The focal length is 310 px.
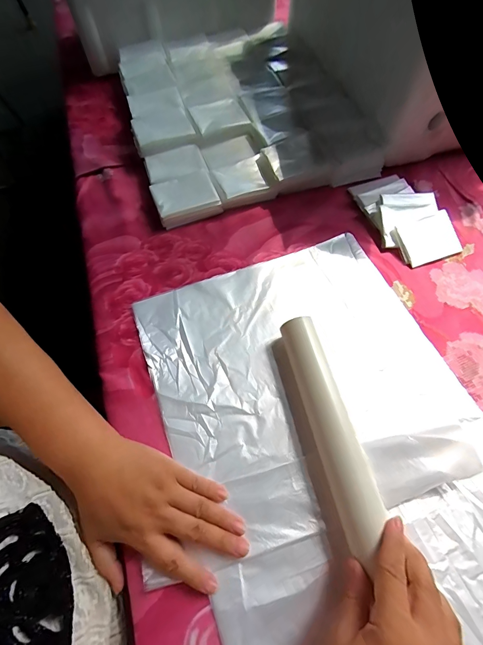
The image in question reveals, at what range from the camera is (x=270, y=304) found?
38.2 centimetres

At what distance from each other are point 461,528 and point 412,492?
5.2 cm

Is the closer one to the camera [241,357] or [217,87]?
[241,357]

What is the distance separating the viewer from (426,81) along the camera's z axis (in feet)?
1.232

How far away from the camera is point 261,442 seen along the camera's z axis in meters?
0.307

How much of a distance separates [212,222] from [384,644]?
1.437 ft

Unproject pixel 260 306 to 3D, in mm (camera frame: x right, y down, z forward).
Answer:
(23, -20, 380)

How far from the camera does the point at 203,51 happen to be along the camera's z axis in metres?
0.526

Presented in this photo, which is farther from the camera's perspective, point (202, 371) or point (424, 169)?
point (424, 169)

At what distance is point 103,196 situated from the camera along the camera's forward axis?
469 mm

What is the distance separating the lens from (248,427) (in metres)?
0.314

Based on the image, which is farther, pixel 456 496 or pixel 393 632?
pixel 456 496

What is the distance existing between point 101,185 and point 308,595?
21.77 inches

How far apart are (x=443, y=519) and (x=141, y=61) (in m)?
0.728

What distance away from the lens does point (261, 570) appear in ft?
0.851

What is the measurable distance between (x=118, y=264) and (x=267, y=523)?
0.343 metres

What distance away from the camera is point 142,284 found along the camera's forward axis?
1.292ft

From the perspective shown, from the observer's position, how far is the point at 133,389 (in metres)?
0.333

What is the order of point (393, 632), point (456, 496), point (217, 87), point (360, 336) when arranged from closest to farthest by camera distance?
point (393, 632)
point (456, 496)
point (360, 336)
point (217, 87)

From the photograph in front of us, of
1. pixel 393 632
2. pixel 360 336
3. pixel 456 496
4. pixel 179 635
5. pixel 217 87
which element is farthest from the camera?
pixel 217 87

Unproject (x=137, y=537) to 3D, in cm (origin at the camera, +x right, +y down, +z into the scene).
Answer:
(-8.6, 17.6, 25.5)

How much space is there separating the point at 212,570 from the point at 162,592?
0.043 metres

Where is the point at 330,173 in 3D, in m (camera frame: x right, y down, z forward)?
(0.129, -0.217, 0.452)
